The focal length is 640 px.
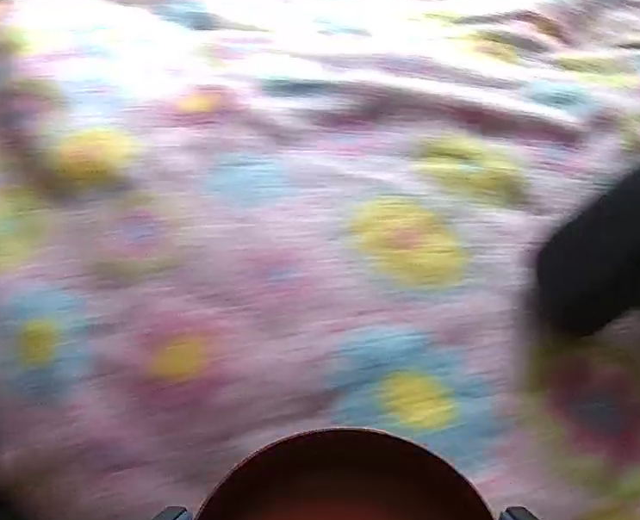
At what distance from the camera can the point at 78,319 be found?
11.54 inches

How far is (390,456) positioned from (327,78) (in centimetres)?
29.5

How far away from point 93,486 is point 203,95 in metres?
0.238

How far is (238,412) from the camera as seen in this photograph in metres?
0.250

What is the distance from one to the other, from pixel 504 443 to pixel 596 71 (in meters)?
0.295

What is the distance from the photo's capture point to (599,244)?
253 mm

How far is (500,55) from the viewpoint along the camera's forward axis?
1.390ft

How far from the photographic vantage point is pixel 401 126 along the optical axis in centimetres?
35.6

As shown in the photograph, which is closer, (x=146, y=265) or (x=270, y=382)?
(x=270, y=382)

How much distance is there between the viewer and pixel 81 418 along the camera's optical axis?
0.871 feet

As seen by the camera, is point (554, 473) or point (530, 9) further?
point (530, 9)

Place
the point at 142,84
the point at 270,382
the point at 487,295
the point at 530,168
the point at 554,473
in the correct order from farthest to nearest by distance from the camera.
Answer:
the point at 142,84 > the point at 530,168 > the point at 487,295 > the point at 270,382 > the point at 554,473

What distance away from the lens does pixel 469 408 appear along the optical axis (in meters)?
0.246

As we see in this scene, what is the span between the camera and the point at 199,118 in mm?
368

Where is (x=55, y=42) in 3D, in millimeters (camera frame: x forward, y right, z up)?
(440, -198, 171)

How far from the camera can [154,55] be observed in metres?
0.438

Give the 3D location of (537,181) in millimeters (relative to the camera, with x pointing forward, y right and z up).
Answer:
(328, 115, 45)

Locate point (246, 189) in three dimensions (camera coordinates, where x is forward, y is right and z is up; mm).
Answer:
(325, -37, 36)

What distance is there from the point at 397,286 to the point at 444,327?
0.028 m

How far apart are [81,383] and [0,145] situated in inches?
8.04

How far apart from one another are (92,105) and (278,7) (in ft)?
0.634

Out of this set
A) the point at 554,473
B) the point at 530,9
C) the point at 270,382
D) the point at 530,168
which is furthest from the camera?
the point at 530,9
